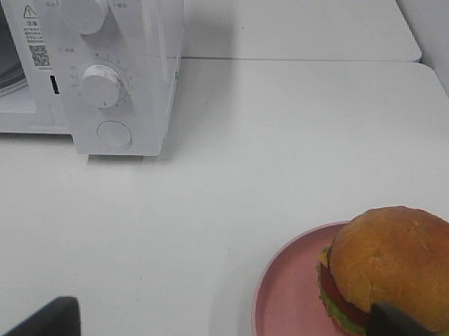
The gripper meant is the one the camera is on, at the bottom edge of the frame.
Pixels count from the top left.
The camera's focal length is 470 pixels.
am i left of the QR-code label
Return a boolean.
false
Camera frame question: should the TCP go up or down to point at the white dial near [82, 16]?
up
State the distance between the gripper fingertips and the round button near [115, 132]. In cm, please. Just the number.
41.5
